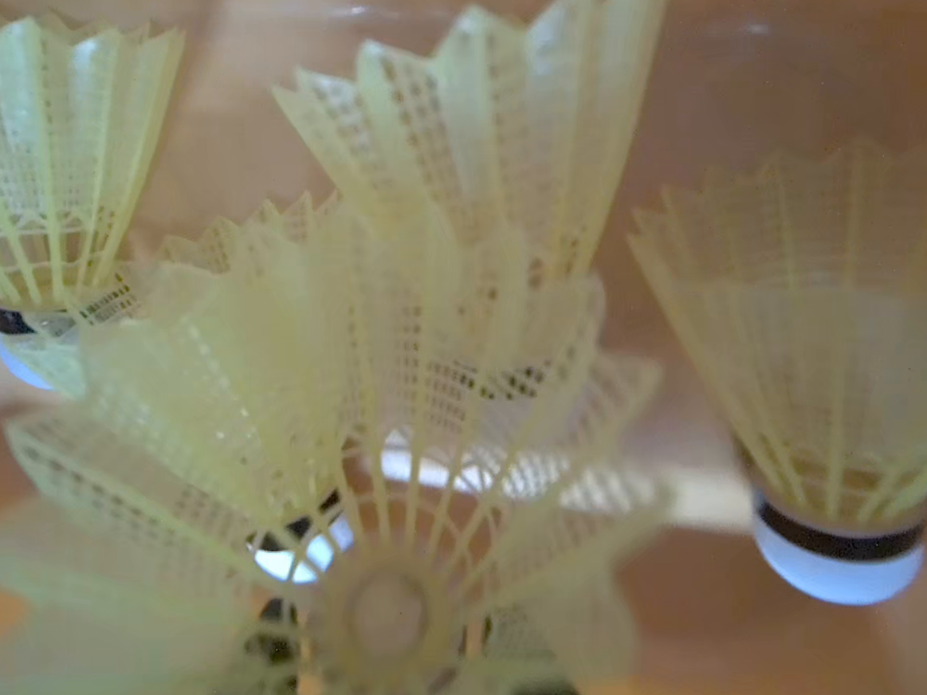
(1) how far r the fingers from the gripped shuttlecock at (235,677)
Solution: 1.1 in.
